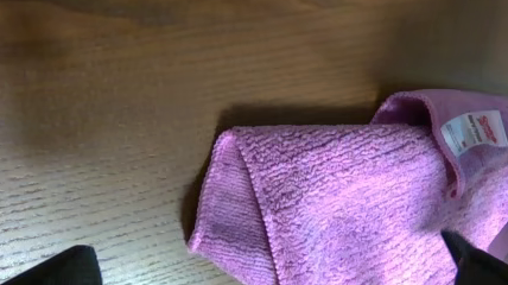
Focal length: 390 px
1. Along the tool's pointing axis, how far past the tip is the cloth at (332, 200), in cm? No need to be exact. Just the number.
8
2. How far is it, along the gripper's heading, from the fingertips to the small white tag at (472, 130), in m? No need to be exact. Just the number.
0.13
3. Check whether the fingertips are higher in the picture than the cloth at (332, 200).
no
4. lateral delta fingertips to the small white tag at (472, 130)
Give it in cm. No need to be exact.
right: 11
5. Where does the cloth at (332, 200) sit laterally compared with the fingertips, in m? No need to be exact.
right: 0.03
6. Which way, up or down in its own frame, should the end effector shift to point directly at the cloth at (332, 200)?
down
